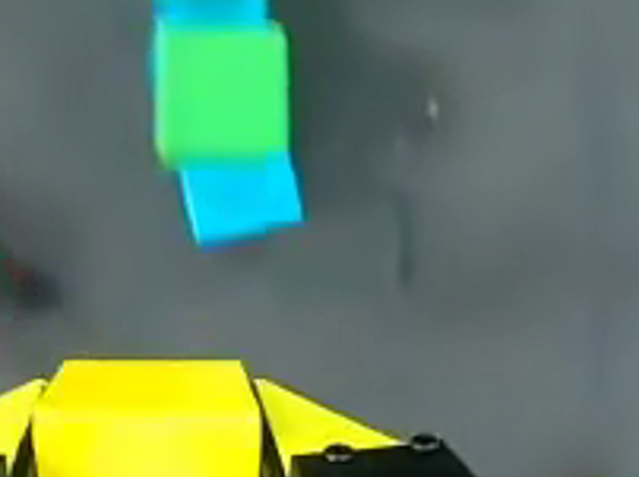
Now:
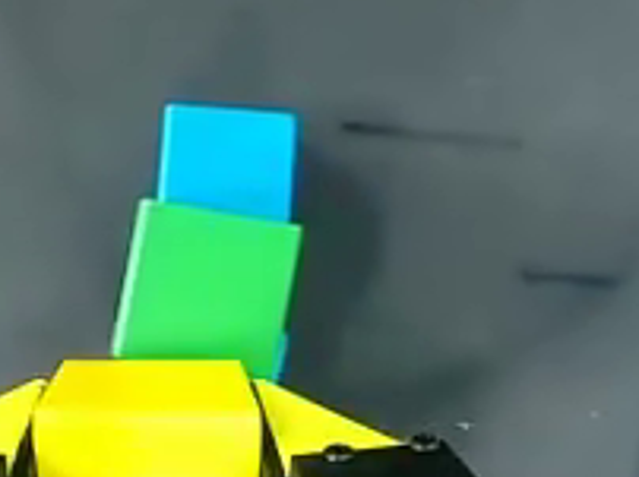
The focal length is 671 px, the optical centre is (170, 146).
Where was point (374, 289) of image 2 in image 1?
out of view
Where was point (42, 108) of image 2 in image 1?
out of view
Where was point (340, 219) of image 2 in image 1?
out of view
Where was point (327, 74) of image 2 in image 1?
out of view
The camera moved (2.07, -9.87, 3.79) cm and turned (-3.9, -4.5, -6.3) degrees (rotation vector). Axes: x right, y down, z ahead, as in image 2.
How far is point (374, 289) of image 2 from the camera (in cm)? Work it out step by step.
Match in image 1: out of view, so can't triangulate
Depth ≈ 17.1 cm
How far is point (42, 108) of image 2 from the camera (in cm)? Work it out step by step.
Match in image 1: out of view, so can't triangulate
Depth ≈ 18.2 cm
